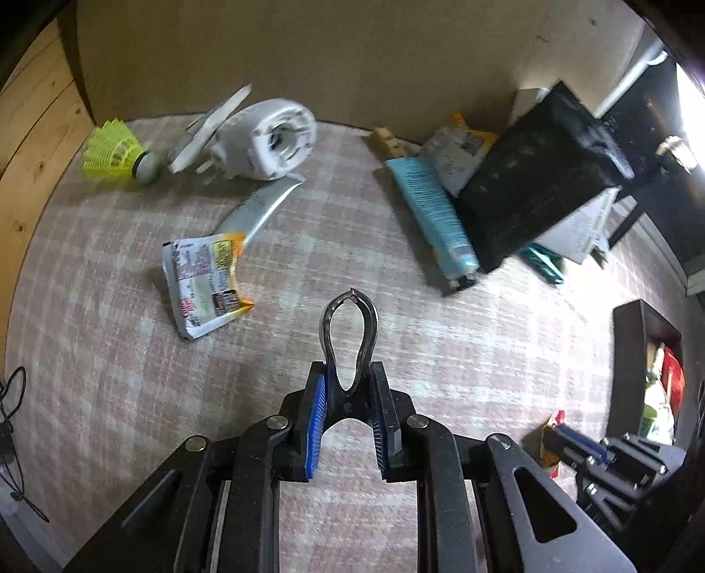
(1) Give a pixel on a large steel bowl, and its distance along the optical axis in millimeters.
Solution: There isn't a large steel bowl in this view.
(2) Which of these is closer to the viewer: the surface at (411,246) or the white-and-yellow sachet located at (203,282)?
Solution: Closer: the white-and-yellow sachet located at (203,282)
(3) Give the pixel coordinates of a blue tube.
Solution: (434,216)
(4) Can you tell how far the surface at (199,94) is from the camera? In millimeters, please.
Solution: That's 199 mm.
